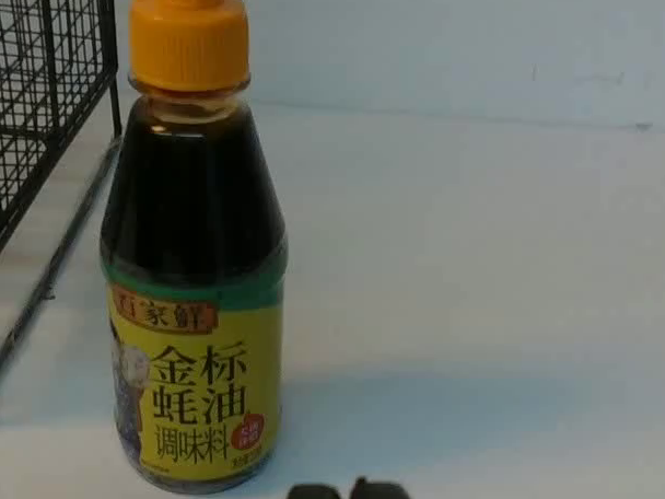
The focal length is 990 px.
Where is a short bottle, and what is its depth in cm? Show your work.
Pixel: (195, 250)
Endpoints: (109, 192), (275, 192)
Size in pixels = 275 - 109 = 166 px
True size: about 5.0 cm
Distance = focal length * true size / size in pixels = 990 * 5.0 / 166 = 29.8 cm
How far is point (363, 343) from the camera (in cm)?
43.6
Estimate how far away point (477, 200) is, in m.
0.53
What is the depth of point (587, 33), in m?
0.56
